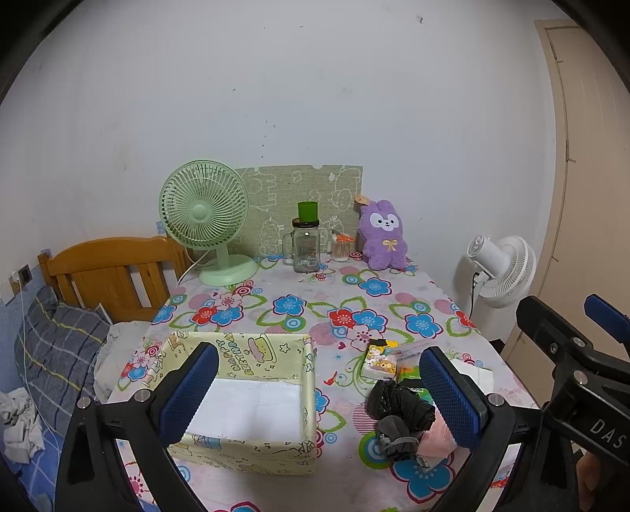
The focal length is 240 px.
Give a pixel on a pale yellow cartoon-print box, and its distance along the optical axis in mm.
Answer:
(252,410), 283 mm

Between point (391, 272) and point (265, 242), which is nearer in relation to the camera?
point (391, 272)

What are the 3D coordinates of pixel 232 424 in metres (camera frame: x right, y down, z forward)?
(-0.110, 0.195, 0.259)

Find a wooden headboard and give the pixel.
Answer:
(106, 271)

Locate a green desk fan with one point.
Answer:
(205, 220)

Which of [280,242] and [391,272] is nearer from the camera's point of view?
[391,272]

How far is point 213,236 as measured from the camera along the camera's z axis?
1.690 ft

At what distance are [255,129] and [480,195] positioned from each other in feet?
2.77

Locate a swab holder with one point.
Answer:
(340, 247)

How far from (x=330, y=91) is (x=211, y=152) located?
1.304ft

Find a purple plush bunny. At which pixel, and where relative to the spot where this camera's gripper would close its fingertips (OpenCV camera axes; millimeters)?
(384, 236), offset (189, -145, 534)

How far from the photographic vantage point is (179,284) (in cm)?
60.8

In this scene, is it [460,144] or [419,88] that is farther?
[460,144]

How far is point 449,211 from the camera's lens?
0.78 m

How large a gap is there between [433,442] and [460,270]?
866 millimetres

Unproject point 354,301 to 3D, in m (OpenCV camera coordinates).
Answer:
(0.084, 0.060, 0.536)

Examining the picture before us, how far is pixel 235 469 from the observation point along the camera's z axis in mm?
198

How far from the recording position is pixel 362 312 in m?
0.50

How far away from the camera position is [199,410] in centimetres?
27.1

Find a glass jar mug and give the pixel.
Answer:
[306,247]

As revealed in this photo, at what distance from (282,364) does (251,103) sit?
2.243ft

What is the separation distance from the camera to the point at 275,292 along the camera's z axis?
57.8 cm

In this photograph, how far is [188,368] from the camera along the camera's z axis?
0.284ft
